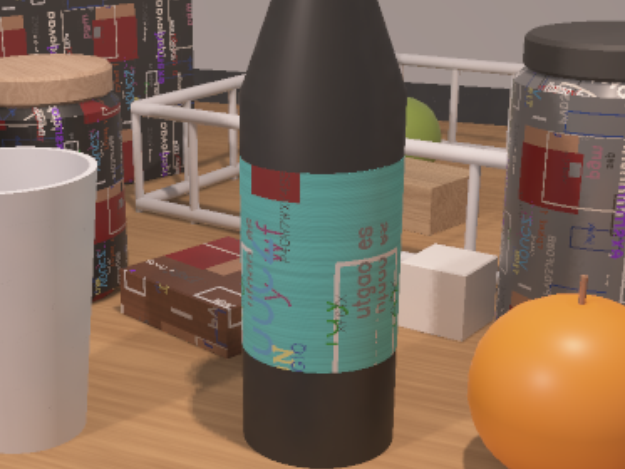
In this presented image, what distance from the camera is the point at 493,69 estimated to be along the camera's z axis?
852 millimetres

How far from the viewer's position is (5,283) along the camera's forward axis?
0.395 m

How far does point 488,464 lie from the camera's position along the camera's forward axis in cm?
42.6

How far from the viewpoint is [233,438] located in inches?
17.38

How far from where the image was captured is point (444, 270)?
533mm

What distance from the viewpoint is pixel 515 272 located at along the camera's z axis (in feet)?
1.679

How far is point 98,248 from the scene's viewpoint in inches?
22.43

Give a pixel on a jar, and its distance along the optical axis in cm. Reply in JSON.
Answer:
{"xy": [602, 163], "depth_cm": 47.2}
